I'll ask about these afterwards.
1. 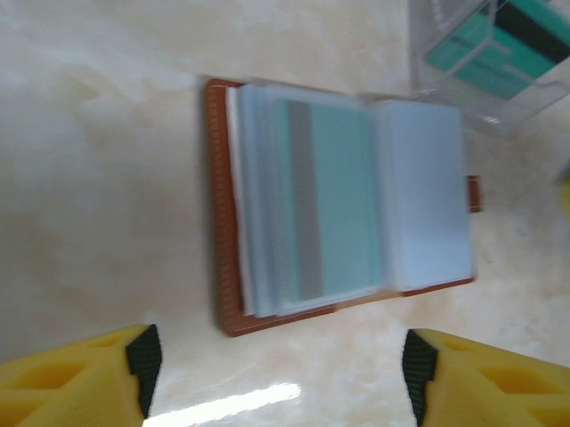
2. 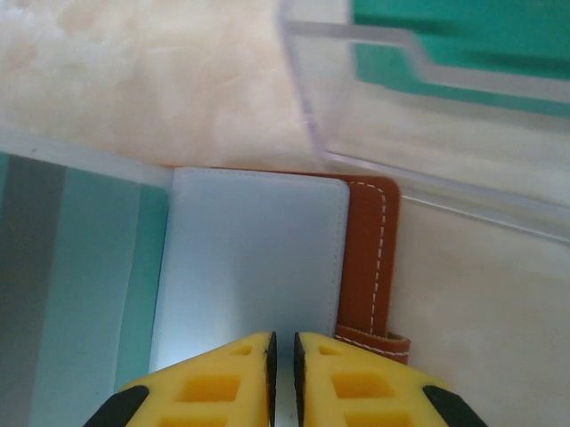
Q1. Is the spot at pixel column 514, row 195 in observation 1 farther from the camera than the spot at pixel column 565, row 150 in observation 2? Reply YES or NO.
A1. YES

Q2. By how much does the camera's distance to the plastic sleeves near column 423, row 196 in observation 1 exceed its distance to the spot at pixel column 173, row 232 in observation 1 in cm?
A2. 5.2 cm

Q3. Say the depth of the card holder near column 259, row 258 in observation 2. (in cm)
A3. 9.4 cm

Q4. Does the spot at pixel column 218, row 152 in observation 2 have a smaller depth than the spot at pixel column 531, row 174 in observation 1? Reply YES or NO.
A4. YES

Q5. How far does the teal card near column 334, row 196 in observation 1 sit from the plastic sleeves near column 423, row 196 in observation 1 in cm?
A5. 5.9 cm

